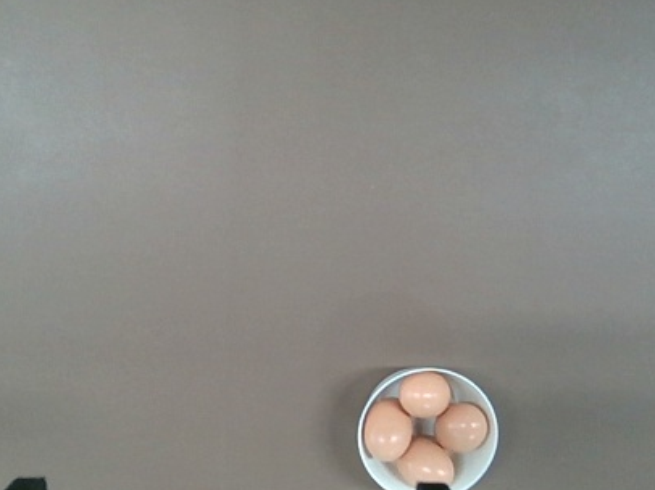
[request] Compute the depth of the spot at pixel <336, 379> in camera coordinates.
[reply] The camera is separated from the spot at pixel <336, 379> by 0.569 m.
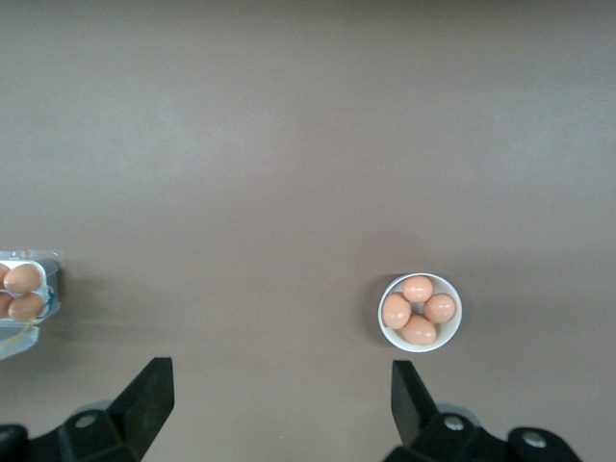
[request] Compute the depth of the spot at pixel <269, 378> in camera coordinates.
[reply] The camera is separated from the spot at pixel <269, 378> by 0.605 m.
